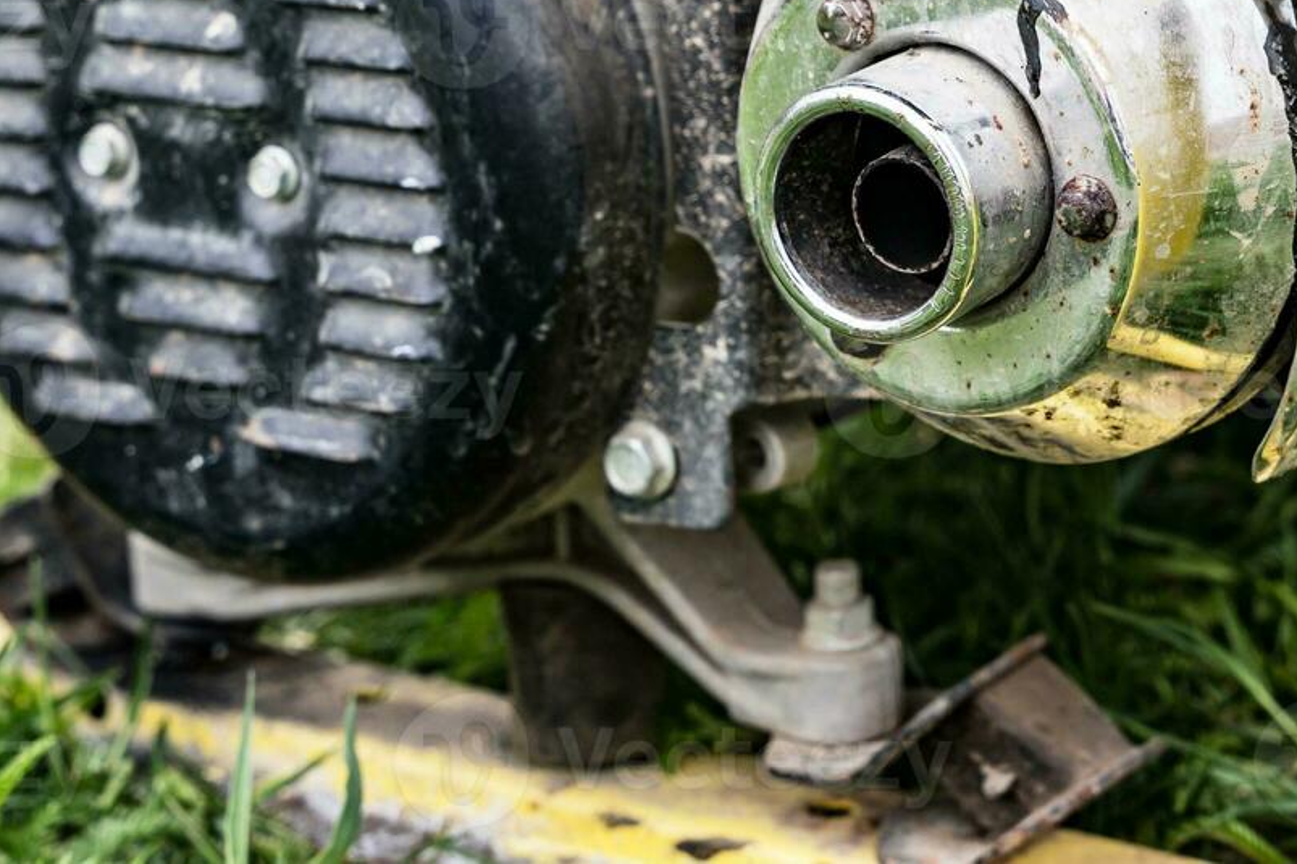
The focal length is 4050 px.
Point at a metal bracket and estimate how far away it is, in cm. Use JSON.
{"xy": [635, 585], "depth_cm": 89.7}
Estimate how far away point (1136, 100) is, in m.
0.739
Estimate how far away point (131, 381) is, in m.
0.884
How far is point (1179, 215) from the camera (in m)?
0.745
